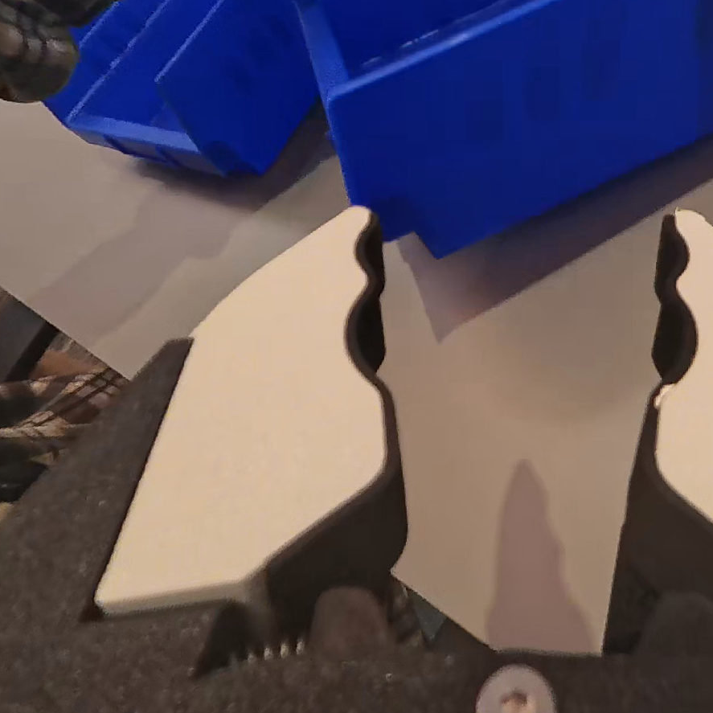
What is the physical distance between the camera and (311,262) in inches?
4.36

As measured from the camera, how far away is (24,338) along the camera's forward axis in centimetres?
66.4

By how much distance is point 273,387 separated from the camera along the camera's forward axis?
0.293 feet

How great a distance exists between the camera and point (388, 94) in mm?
205

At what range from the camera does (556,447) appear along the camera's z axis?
278 mm

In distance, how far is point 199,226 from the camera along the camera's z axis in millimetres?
503

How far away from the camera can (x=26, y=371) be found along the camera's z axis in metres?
0.664
